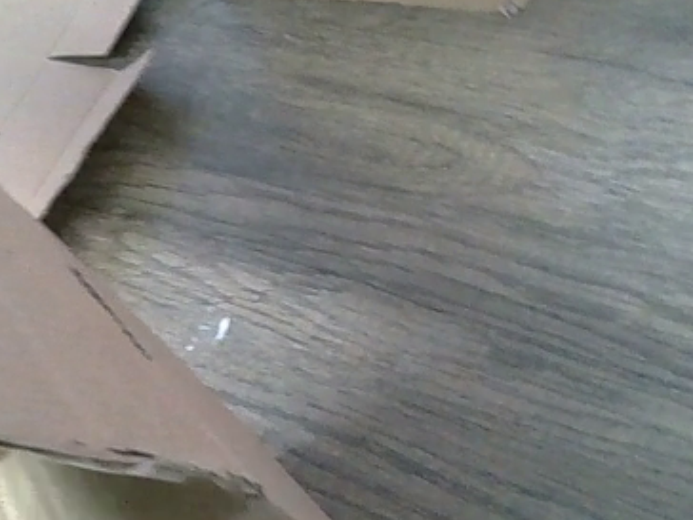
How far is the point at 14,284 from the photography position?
110mm

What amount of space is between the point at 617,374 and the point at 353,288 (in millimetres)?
110

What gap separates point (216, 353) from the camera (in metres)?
0.329

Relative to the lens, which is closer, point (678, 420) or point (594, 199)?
point (678, 420)

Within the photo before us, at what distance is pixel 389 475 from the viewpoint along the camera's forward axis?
0.929ft

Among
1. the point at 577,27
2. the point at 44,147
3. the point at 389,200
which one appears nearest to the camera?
the point at 389,200

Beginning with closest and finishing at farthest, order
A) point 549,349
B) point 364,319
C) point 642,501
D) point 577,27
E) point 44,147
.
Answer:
1. point 642,501
2. point 549,349
3. point 364,319
4. point 577,27
5. point 44,147

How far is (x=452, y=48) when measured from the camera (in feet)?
1.269

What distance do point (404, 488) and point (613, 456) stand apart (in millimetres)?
74

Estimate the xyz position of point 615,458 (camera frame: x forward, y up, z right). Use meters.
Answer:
(0.269, -0.069, 0.093)

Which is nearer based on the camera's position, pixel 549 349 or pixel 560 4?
pixel 549 349

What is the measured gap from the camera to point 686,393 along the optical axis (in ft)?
0.903

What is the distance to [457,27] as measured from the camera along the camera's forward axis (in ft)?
1.290

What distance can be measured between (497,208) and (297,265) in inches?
3.56

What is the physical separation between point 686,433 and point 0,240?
23.6 cm

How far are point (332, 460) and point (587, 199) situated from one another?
0.150m

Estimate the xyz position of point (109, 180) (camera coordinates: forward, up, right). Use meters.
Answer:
(0.402, 0.045, -0.132)

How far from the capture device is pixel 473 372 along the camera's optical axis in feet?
0.975

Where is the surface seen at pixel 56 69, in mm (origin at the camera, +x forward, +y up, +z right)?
(463, 123, -186)

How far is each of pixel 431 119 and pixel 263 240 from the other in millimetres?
99

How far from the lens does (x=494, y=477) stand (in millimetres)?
274

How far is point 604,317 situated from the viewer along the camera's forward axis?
0.297 metres

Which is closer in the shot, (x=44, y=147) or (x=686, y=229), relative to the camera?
(x=686, y=229)
